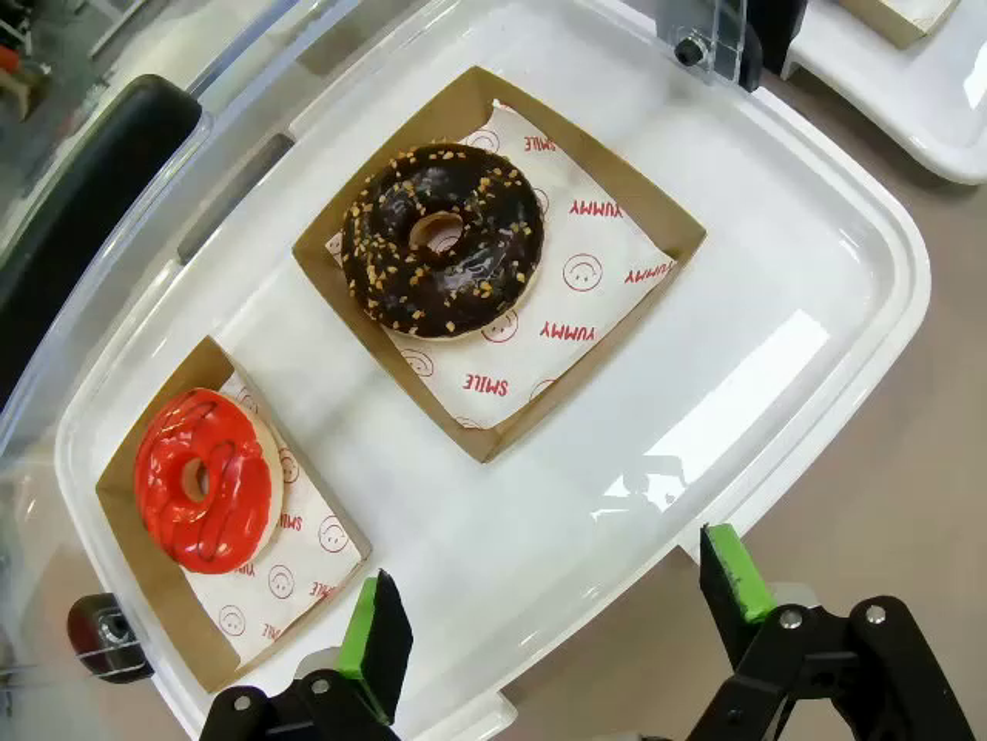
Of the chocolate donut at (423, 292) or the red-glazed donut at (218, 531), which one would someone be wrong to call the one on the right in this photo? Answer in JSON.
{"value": "the red-glazed donut"}
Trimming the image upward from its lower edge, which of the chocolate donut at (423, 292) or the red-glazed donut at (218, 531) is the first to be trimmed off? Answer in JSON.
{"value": "the red-glazed donut"}
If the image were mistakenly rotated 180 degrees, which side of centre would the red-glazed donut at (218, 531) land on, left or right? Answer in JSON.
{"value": "right"}
